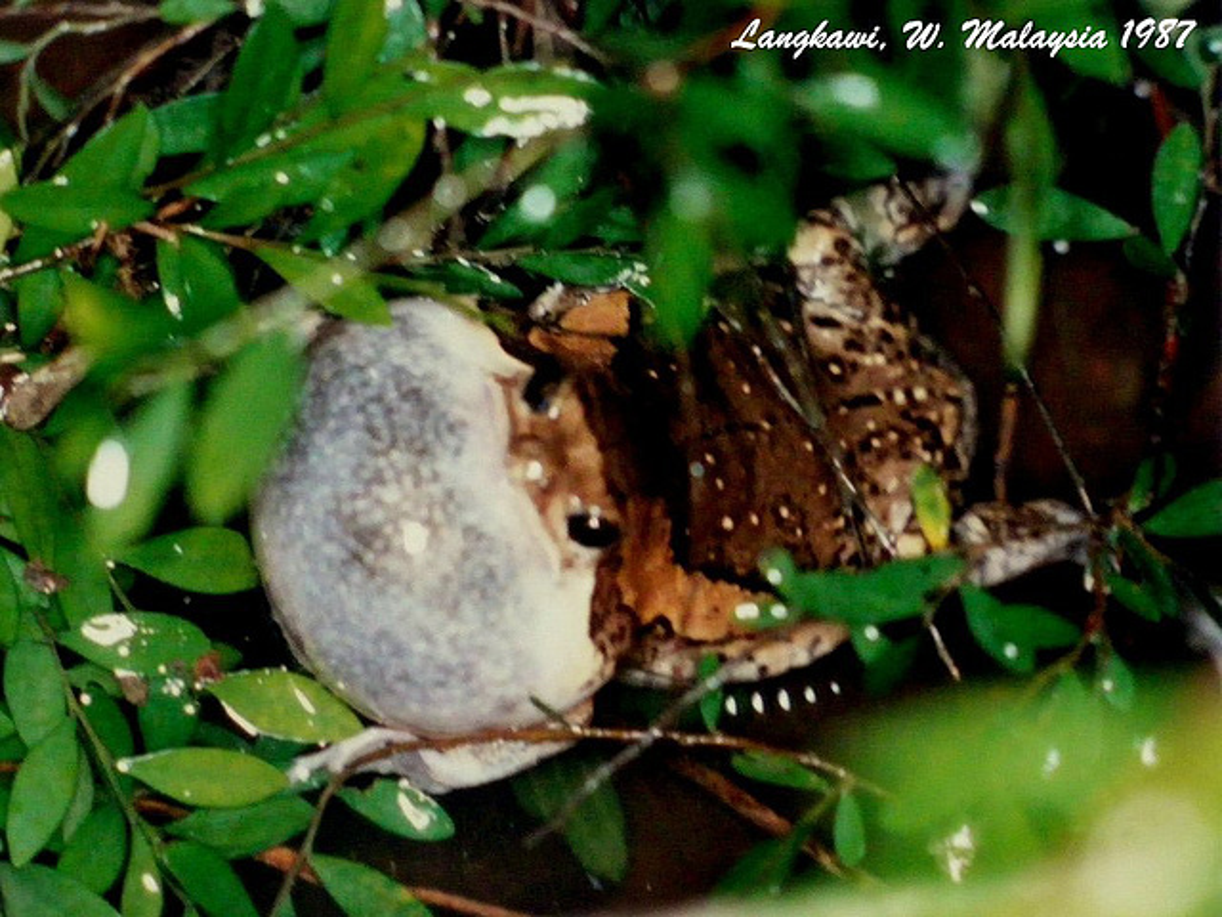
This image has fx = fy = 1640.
1. Planning a pinch grasp on the frog: how wide is it, in centimetres? A rough figure will do. Spell it out.
five centimetres
2. The frog: how long, in centimetres? A rough figure will do. Spell it out.
ten centimetres
3. the depth at the thin twig near (1016, 369), in centimetres? A rough figure will do. Spell it out.
twenty-five centimetres
4. What would a ruler say the green leaf near (862, 589) is, lengthwise, in centimetres? A rough figure will do. Spell it out.
two centimetres
5. Not the pixel distance, the real one: how far is the frog near (568, 512) from the thin twig near (1016, 369), in centimetres? A rough figure will do. Spell it out.
eight centimetres
6. what is distance of the green leaf near (862, 589) to the camera
[centimetres] A rough figure will do. Spell it out.
twenty-one centimetres
